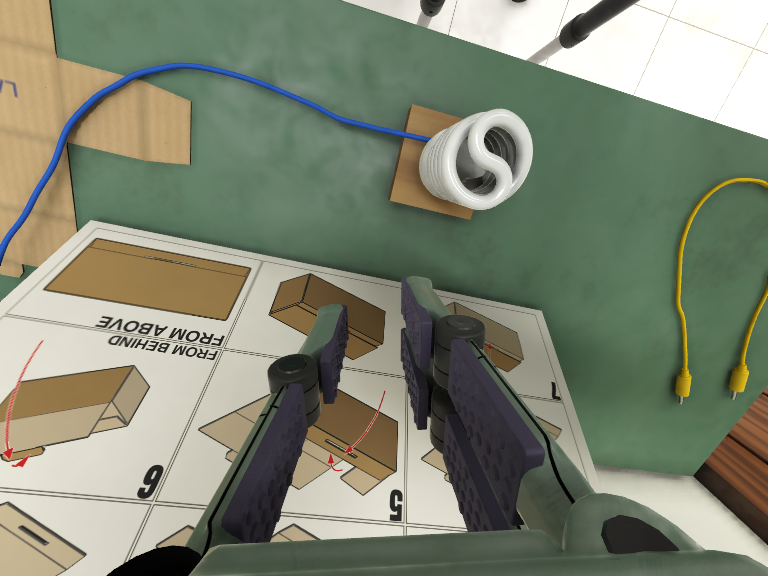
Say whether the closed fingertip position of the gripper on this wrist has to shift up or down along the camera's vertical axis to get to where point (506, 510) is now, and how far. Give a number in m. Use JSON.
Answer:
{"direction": "down", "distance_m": 0.019}

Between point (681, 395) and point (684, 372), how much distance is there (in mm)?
33

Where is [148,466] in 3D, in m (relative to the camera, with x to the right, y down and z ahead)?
(-0.128, 0.097, 0.161)

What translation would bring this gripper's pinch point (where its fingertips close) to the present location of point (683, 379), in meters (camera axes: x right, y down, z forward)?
(0.352, 0.084, 0.217)

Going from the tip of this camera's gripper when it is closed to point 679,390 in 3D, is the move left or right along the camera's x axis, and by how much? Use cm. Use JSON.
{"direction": "right", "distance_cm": 35.6}

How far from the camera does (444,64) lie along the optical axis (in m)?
0.23

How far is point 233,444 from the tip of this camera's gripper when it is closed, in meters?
0.12

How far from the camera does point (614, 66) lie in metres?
0.93

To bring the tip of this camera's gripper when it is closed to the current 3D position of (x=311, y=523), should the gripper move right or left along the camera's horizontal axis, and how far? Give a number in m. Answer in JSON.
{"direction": "left", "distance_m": 0.036}

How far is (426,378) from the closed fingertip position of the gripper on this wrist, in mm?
29

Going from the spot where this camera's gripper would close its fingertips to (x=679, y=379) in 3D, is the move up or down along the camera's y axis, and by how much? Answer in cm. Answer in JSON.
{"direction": "down", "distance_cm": 8.6}

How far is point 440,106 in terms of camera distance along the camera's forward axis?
0.785 ft

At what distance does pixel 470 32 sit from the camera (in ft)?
2.88

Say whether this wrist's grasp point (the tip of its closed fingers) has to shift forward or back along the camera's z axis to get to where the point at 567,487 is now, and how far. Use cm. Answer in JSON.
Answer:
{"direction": "back", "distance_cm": 8.2}

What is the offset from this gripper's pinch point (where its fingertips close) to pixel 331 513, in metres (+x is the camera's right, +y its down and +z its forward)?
(-0.025, 0.104, 0.038)

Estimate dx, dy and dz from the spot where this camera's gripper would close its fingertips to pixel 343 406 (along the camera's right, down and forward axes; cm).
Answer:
(-2.4, 5.9, 7.5)

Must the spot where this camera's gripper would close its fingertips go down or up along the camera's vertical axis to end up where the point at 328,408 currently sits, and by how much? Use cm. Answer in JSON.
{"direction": "down", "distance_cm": 5.9}

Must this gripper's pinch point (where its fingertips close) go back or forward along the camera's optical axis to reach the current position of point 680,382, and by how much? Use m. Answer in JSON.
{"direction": "forward", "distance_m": 0.221}
